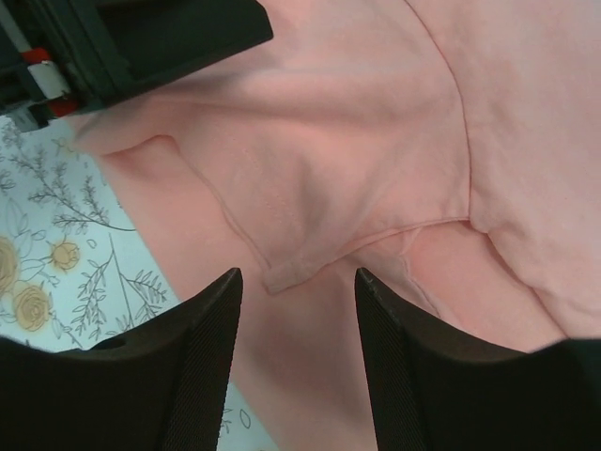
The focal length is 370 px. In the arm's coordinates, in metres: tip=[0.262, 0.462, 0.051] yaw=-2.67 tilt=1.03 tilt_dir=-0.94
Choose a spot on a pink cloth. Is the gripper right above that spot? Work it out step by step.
Pink cloth: at (411, 140)
Where the gripper would land: (312, 277)
Error right in the picture ≈ 0.046 m
Error up in the picture ≈ 0.057 m
Picture right, in the arm's axes = (cos(yaw), sin(yaw)) = (cos(-2.67), sin(-2.67)) = (-0.891, -0.454)
Picture up, in the arm's axes = (-sin(yaw), cos(yaw)) = (0.454, -0.891)
Move = error right * picture right + error up * picture up = 0.046 * (-0.891, -0.454) + 0.057 * (0.454, -0.891) = (-0.015, -0.072) m
New position = tip + move = (0.262, 0.462) + (-0.015, -0.072) = (0.247, 0.390) m
Length of the move = sqrt((-0.015)^2 + (-0.072)^2) = 0.074 m
Lined up (within 0.02 m)? 0.074 >= 0.02, so no
